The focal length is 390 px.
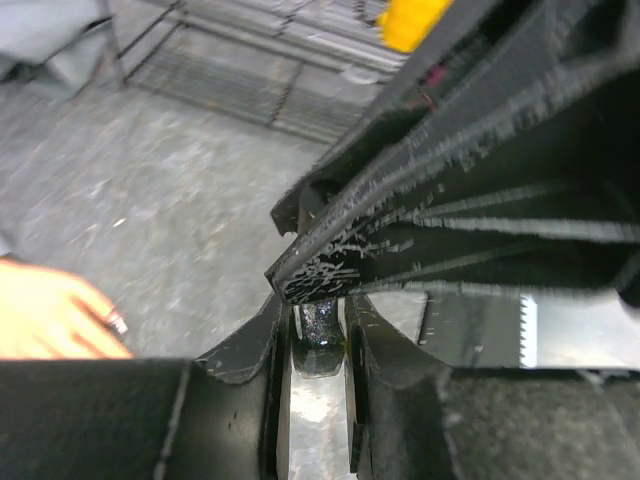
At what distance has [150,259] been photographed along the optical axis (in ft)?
1.36

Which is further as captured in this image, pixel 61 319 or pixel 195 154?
pixel 195 154

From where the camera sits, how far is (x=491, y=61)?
2.53 inches

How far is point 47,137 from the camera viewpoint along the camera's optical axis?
1.573 ft

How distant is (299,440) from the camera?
0.35 m

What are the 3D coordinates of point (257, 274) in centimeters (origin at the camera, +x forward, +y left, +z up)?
(42.9, 7.5, -3.6)

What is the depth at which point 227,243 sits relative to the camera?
0.44 m

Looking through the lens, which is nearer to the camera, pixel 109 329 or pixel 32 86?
pixel 109 329

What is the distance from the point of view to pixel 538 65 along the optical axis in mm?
56

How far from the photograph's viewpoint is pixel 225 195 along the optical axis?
0.48 meters

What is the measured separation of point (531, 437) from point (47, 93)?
65.9 centimetres

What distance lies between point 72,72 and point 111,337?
377 millimetres

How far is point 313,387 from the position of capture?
0.37 meters

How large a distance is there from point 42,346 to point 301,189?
335mm

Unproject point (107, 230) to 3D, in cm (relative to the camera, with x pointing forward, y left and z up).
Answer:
(42.4, 23.8, 1.2)

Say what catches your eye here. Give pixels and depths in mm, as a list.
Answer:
- small dark bottle [318,343]: 113 mm

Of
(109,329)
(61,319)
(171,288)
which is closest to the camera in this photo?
(61,319)
